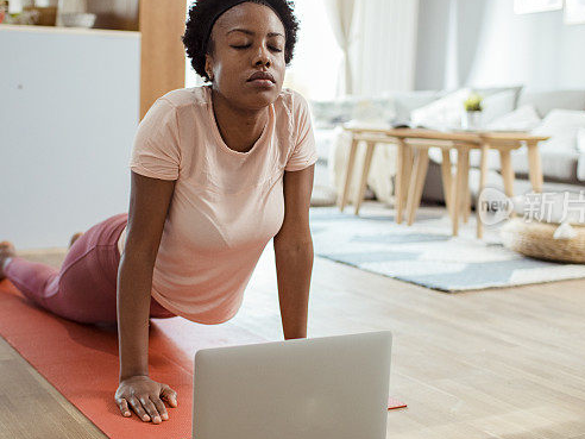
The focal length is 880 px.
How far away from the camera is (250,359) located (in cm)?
137

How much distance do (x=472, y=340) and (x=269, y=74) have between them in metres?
1.21

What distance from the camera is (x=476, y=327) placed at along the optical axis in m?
2.69

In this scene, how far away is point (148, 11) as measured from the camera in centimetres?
380

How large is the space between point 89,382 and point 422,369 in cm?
82

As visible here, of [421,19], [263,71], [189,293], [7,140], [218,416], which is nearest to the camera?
[218,416]

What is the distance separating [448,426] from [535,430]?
0.18 meters

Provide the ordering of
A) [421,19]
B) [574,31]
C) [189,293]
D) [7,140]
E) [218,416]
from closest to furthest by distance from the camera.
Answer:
1. [218,416]
2. [189,293]
3. [7,140]
4. [574,31]
5. [421,19]

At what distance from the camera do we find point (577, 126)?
5528 mm

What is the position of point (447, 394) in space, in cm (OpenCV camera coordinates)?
(35, 40, 202)

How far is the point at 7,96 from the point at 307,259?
2170mm

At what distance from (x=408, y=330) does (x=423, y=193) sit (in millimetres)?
3538

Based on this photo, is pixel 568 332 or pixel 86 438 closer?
pixel 86 438

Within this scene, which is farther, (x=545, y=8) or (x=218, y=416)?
(x=545, y=8)

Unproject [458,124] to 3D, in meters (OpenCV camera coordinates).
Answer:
(1.14, -0.65, 6.07)

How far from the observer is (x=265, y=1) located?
5.58ft

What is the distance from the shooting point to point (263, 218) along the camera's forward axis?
5.98 feet

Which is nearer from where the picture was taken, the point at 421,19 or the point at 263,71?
the point at 263,71

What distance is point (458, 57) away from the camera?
7541mm

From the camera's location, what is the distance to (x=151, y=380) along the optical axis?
1866 mm

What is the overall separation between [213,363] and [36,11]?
118 inches

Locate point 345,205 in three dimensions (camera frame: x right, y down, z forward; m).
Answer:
(0.33, -0.09, 5.55)

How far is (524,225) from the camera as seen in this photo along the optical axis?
13.0 feet
